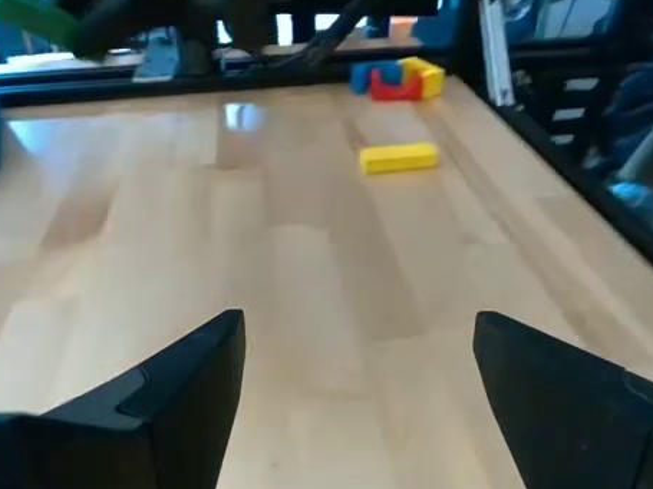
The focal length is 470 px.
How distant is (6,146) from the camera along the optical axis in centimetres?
49.6

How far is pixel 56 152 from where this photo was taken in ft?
1.59

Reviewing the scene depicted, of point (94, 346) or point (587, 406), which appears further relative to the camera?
point (94, 346)

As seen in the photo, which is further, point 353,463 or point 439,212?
point 439,212

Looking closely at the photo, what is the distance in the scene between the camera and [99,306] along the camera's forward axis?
0.32 metres

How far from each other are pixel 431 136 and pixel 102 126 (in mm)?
375

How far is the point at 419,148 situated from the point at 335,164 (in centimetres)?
8.5

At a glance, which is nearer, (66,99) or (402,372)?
(402,372)

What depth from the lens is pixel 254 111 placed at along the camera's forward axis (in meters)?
0.56

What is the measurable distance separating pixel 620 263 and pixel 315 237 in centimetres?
23.4

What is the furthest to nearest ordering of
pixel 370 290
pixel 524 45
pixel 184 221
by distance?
pixel 524 45 → pixel 184 221 → pixel 370 290

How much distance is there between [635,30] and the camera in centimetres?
66.4

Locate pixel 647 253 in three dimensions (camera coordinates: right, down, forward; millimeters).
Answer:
(247, 7, 365)

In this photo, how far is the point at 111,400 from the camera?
0.06 m

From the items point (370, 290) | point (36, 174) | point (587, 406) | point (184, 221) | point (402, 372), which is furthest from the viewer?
point (36, 174)

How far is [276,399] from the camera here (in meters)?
0.27

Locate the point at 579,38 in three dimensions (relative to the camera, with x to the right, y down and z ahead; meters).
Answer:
(0.372, -0.305, 0.702)

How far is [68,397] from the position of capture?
0.26 metres

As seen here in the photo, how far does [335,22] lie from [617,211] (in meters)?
0.40

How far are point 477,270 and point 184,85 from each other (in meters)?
0.45

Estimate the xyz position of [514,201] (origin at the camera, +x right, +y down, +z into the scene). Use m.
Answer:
(0.167, -0.038, 0.420)

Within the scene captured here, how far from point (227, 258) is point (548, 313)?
23.4 centimetres

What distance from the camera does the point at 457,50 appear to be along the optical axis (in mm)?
642
